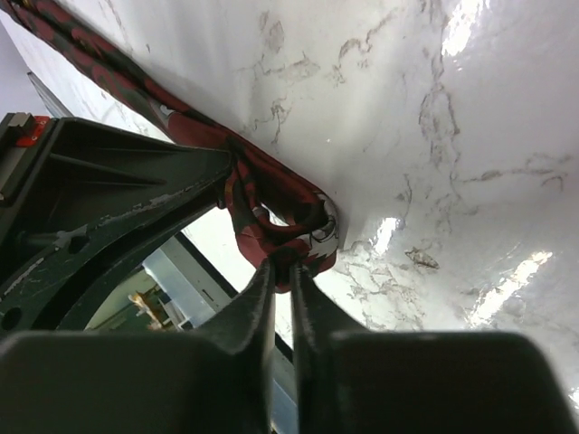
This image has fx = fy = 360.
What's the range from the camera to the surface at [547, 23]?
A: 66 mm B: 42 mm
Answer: A: 66 mm
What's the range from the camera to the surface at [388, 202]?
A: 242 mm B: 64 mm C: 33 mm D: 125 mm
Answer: D: 125 mm
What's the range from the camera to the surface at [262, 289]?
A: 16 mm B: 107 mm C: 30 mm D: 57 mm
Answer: B: 107 mm
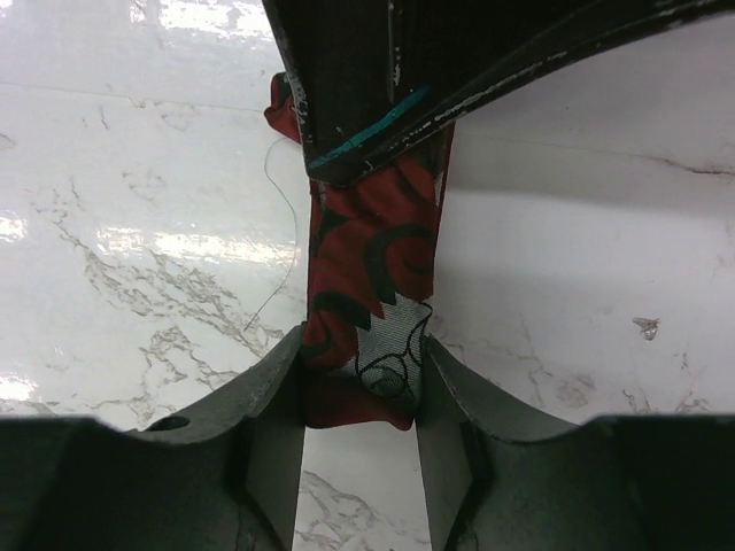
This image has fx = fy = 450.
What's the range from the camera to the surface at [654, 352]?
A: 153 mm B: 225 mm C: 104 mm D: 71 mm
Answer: A: 153 mm
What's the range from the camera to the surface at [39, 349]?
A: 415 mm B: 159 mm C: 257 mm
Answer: B: 159 mm
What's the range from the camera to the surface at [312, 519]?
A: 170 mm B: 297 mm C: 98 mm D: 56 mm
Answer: A: 170 mm
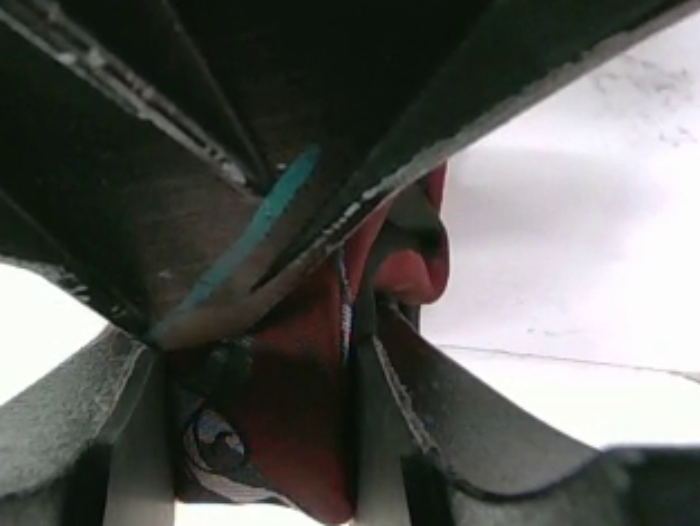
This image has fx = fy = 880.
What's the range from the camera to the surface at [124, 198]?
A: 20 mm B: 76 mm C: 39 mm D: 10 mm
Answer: B: 76 mm
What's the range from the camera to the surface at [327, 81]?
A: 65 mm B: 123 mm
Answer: A: 65 mm
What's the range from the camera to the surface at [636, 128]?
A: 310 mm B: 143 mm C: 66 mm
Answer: B: 143 mm
